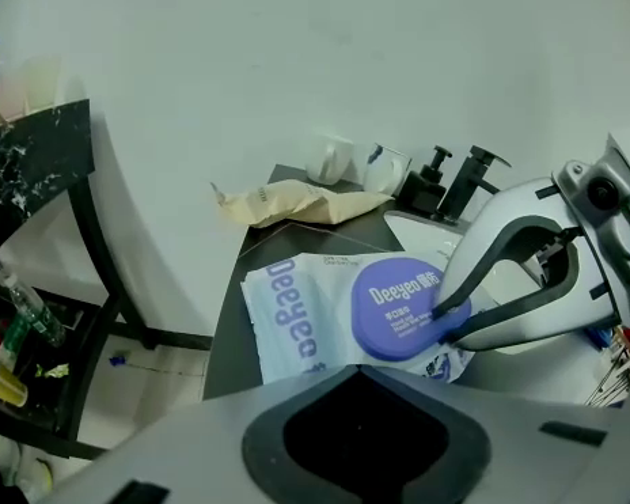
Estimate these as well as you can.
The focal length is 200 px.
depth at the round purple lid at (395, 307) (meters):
0.11
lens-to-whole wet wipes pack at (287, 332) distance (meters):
0.12
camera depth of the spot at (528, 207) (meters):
0.08
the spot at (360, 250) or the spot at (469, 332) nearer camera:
spot at (469, 332)
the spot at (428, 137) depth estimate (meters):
0.36
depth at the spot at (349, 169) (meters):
0.40
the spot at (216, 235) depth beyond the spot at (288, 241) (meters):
0.28
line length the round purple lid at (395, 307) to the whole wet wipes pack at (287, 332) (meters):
0.07
